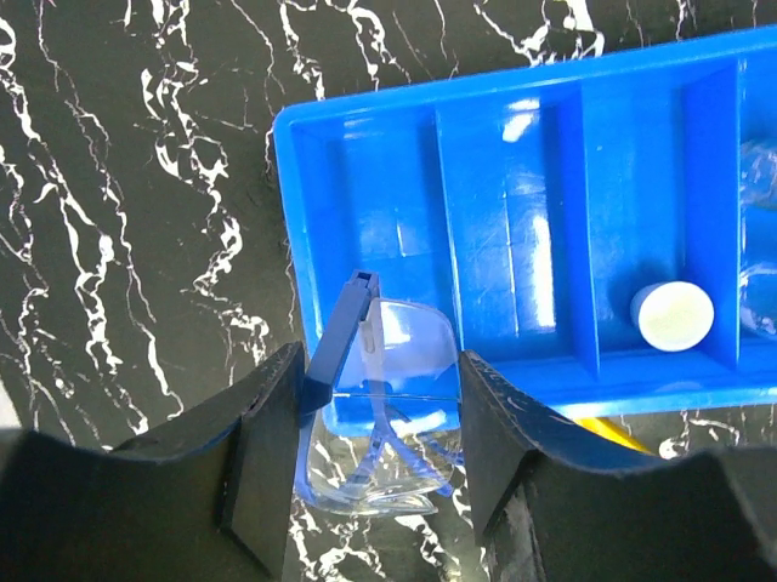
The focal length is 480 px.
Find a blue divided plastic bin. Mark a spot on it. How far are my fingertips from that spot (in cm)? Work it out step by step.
Where the fingertips would meet: at (384, 356), depth ~ 14.9 cm
Blue divided plastic bin: at (514, 200), depth ~ 33.4 cm
Ahead = object depth - fingertip depth = 33.4 - 14.9 = 18.5 cm
Right of the fingertips ~ 8.9 cm
Down from the fingertips ~ -8.6 cm
Total distance = sqrt(ahead**2 + right**2 + down**2) = sqrt(18.5**2 + 8.9**2 + (-8.6)**2) = 22.3 cm
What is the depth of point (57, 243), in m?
0.380
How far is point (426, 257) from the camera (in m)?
0.350
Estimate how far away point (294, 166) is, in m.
0.265
